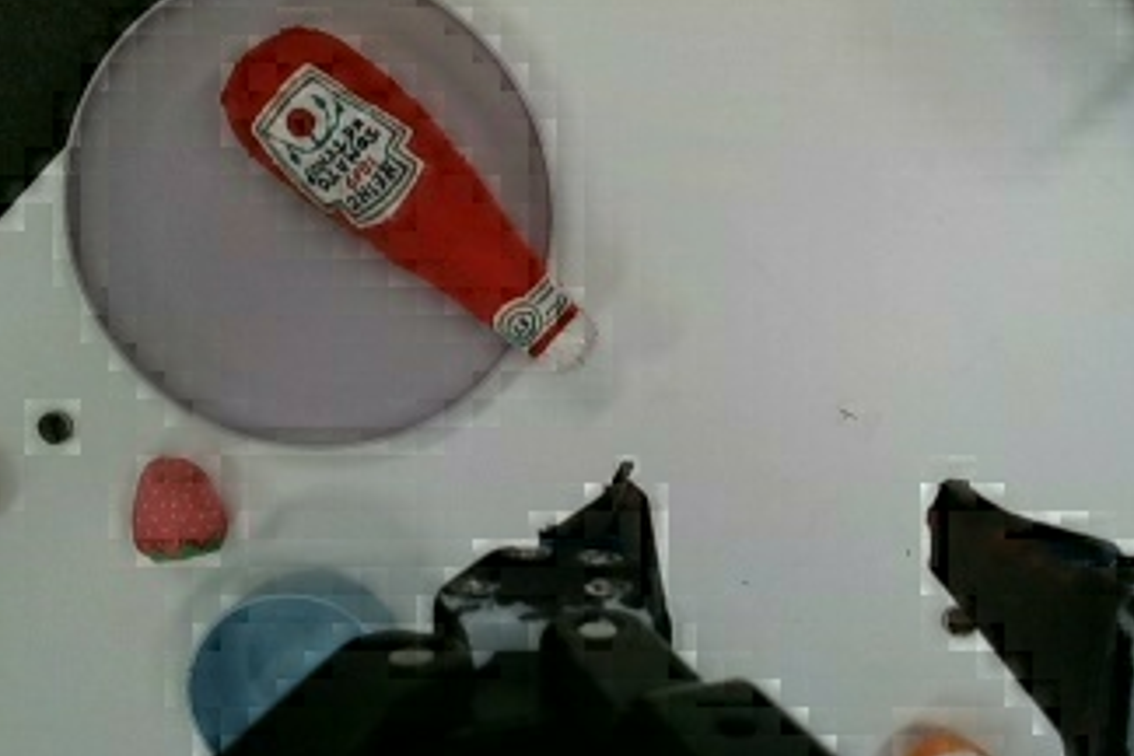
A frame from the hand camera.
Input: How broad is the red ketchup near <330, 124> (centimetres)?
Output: It measures about 6.1 cm.
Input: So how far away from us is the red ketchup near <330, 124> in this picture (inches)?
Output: Looks like 20.9 in.
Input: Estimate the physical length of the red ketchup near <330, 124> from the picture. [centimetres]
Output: close to 21.2 cm
